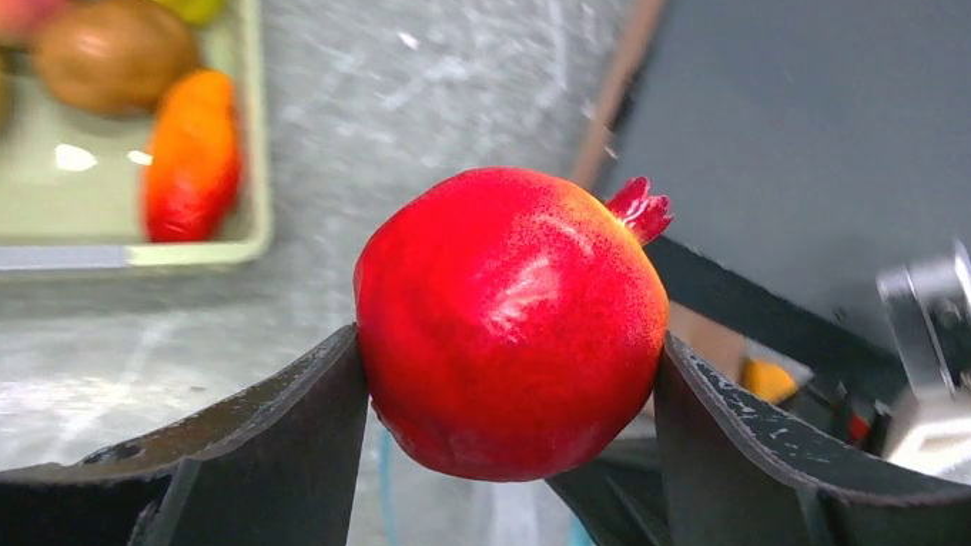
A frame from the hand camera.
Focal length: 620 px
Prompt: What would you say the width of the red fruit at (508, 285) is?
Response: 6.3 centimetres

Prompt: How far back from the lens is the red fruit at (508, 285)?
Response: 11.3 centimetres

